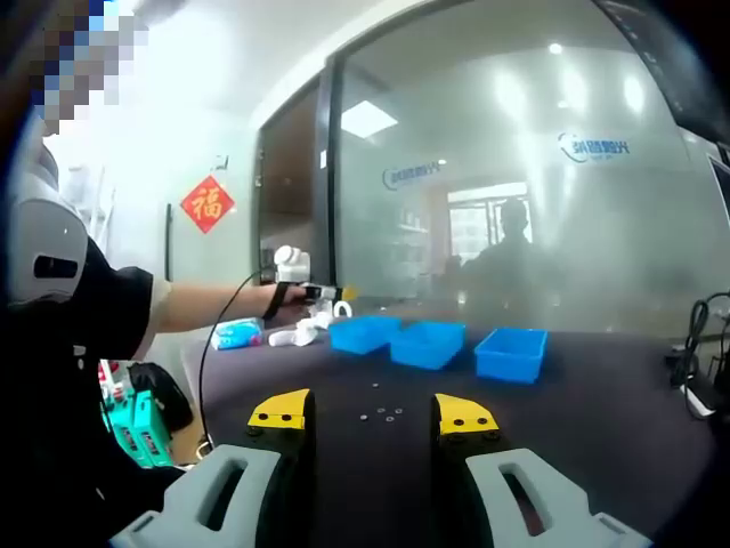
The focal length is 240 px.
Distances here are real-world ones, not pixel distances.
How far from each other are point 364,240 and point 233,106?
1871 mm

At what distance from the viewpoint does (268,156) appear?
158.8 cm

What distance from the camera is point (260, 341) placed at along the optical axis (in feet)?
1.961

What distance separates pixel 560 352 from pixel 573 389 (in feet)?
0.570

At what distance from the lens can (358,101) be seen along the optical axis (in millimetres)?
908

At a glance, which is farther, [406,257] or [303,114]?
[303,114]

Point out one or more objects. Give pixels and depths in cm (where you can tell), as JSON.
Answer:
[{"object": "glass wall", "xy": [513, 171]}, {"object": "red ornament", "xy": [208, 203], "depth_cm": 141.1}, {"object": "dark tabletop", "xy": [593, 434]}]

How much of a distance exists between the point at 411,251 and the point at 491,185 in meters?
0.352

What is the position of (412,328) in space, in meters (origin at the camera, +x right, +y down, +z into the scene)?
(0.082, 0.111, 0.565)

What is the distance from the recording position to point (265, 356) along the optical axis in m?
0.504

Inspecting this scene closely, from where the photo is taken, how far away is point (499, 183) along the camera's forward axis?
590mm

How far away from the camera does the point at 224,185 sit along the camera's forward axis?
4.869 ft

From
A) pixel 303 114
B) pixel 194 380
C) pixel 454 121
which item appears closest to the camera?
pixel 194 380

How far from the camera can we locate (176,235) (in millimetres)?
1256

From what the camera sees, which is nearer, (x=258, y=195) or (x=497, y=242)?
(x=497, y=242)

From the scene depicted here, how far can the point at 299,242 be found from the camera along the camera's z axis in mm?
1394

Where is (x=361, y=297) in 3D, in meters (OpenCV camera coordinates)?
(-0.070, 0.068, 1.016)

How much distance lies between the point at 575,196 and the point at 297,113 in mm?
1678
